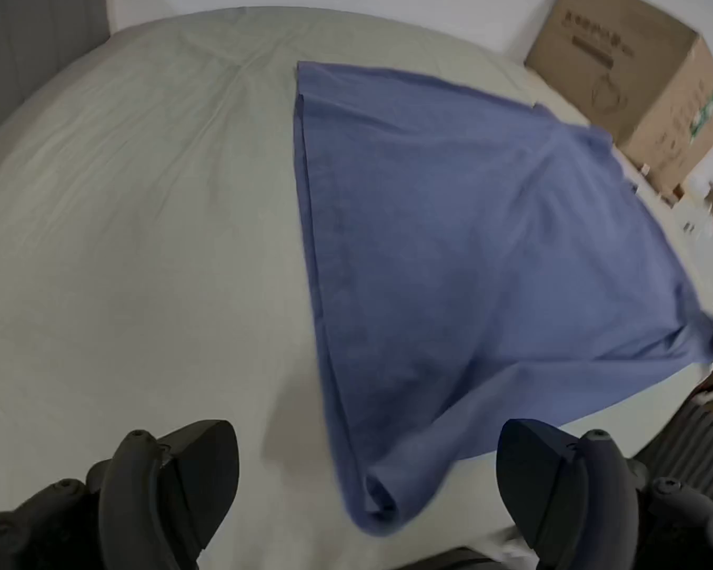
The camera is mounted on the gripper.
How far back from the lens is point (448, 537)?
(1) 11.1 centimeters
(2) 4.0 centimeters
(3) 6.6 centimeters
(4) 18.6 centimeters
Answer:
1
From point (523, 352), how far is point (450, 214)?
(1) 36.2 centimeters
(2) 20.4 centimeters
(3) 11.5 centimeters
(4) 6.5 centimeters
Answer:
3
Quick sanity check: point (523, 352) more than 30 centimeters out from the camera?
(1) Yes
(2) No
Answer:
2
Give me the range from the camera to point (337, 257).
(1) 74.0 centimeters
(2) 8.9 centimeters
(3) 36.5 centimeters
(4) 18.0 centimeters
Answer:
4
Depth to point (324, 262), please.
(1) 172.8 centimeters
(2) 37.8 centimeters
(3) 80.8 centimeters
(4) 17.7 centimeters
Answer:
4
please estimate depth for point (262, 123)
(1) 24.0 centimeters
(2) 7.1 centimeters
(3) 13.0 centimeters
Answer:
1
